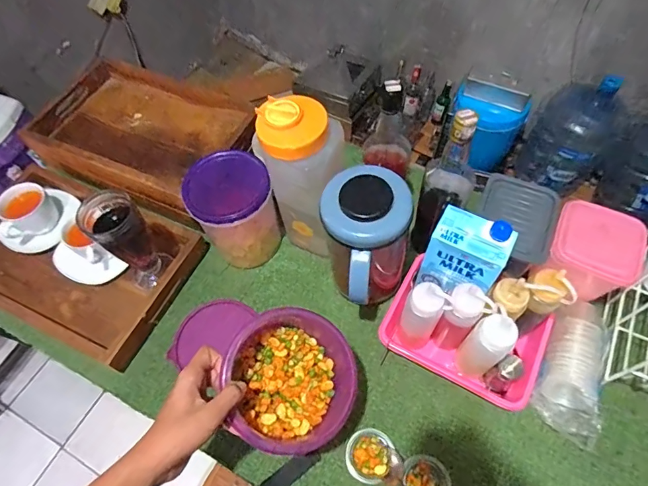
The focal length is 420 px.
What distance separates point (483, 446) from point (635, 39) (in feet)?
4.40

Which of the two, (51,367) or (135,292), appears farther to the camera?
(51,367)

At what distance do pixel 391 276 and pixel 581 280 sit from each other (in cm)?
28.5

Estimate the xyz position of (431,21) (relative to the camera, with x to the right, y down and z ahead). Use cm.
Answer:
(43.0, -88.8, 167.2)

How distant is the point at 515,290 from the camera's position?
0.51 m

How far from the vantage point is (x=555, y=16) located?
1.39 m

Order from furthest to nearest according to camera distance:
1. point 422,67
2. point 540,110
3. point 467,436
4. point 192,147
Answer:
1. point 422,67
2. point 540,110
3. point 192,147
4. point 467,436

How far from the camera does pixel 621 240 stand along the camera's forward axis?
0.57m

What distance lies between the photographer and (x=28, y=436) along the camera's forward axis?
5.068 ft

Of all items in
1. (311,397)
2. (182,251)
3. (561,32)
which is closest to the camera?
(311,397)

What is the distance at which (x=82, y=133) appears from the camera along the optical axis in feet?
2.88

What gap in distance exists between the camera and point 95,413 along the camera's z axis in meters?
1.59

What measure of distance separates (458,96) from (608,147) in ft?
1.75

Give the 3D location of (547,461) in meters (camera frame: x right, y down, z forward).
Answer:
(0.301, 0.296, 0.563)

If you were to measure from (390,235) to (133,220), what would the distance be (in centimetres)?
36.6

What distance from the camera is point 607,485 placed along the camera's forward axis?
0.55 meters

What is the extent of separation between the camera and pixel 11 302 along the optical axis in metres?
0.70

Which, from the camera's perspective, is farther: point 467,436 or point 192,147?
point 192,147

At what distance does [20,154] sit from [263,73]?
1188 millimetres

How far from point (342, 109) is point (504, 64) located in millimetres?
686

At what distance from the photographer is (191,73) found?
2.24m

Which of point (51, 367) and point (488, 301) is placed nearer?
point (488, 301)

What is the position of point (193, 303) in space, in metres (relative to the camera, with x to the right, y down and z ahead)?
(-0.226, 0.105, 0.722)
